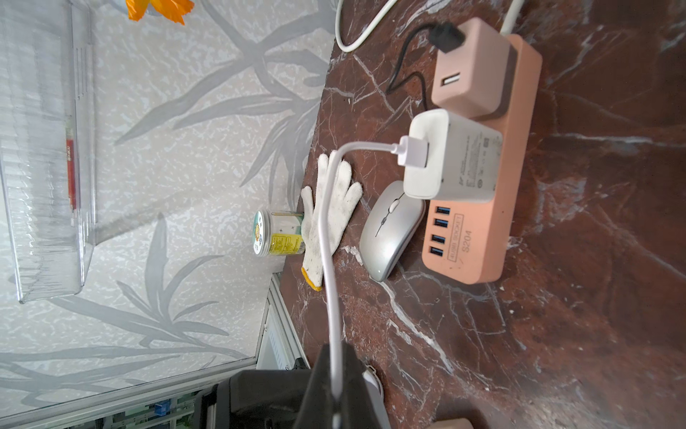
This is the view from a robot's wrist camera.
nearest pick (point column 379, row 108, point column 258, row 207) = point column 379, row 108
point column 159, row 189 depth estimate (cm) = 43.5
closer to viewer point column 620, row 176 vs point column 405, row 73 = point column 620, row 176
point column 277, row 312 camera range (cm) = 57.9
